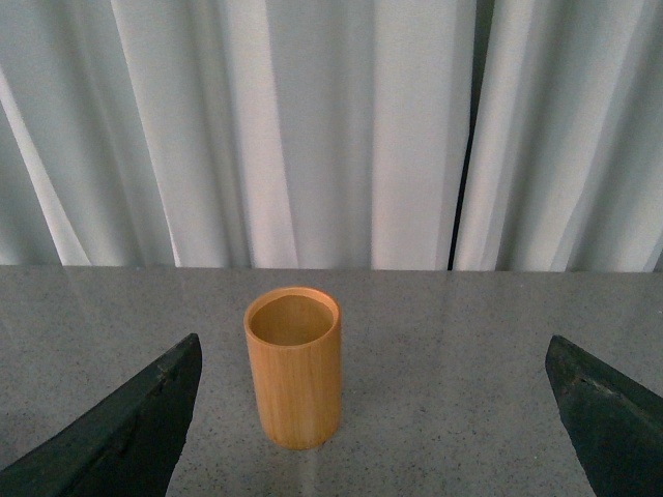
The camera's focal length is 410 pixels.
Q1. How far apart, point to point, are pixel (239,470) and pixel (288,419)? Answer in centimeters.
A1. about 6.5cm

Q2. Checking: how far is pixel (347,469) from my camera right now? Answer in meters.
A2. about 0.363m

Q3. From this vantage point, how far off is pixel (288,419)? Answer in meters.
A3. about 0.356m

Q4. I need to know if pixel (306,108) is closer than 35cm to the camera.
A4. no

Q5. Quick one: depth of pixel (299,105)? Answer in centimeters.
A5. about 51.9cm

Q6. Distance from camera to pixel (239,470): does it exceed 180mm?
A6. yes

